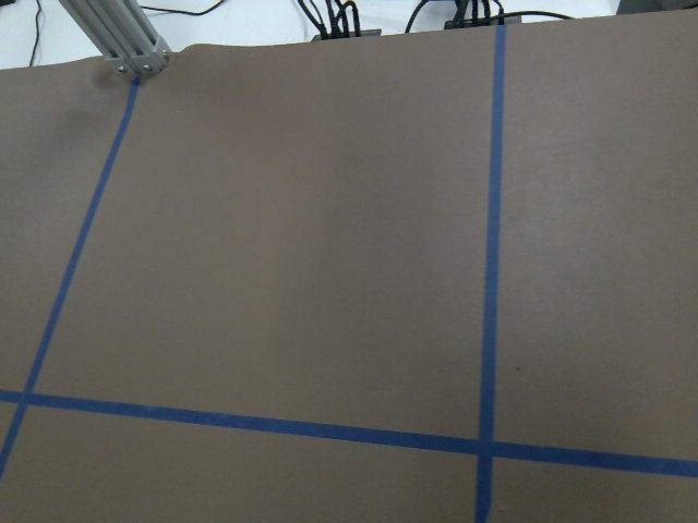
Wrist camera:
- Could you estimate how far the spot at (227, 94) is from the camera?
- Looks like 54.1 centimetres.
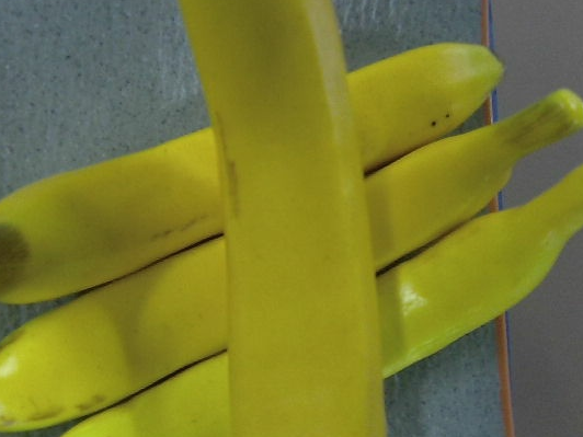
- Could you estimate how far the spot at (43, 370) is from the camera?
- Looks like 13.9 centimetres.
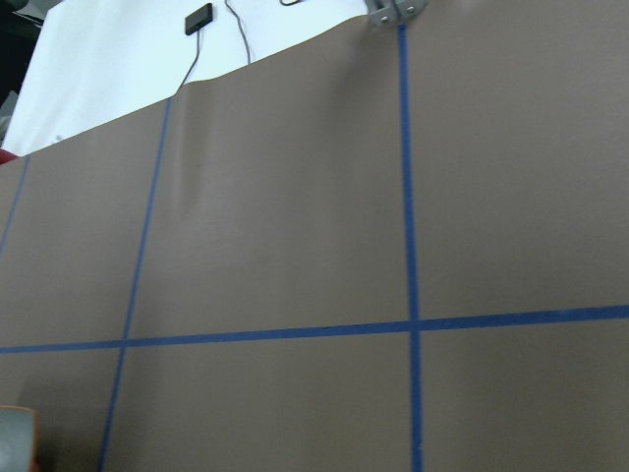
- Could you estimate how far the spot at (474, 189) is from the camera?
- Looks like 44.0 centimetres.
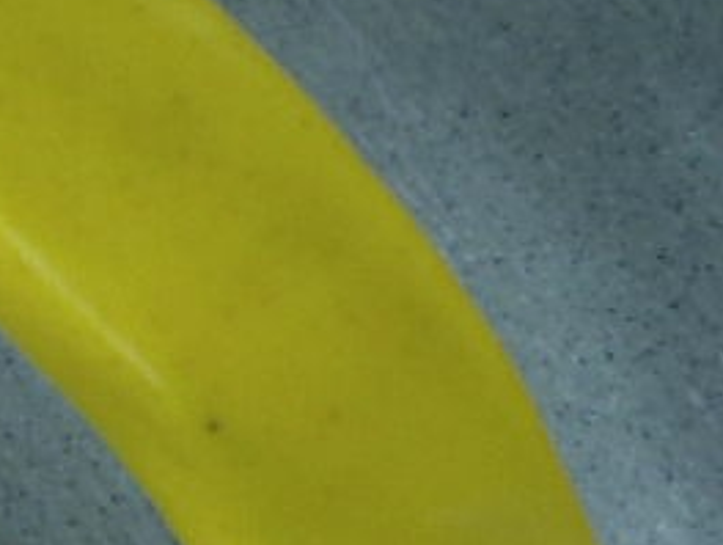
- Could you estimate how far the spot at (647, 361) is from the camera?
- Looks like 18.1 centimetres.
